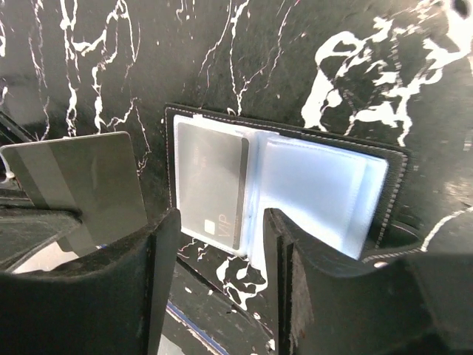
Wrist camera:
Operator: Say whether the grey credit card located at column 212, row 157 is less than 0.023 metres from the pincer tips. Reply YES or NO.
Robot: NO.
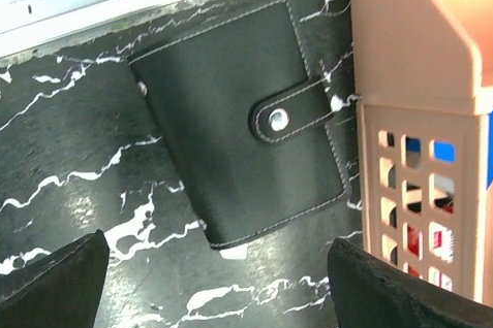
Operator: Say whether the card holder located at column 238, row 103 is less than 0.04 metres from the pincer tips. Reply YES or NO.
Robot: NO.
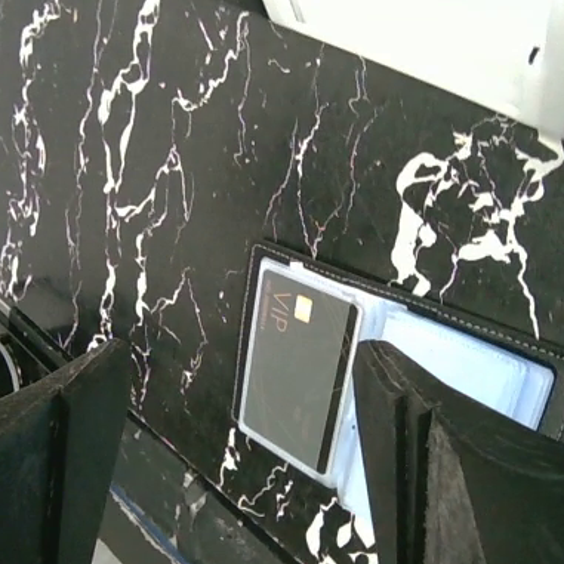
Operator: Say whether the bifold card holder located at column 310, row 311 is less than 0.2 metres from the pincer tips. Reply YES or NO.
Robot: YES.
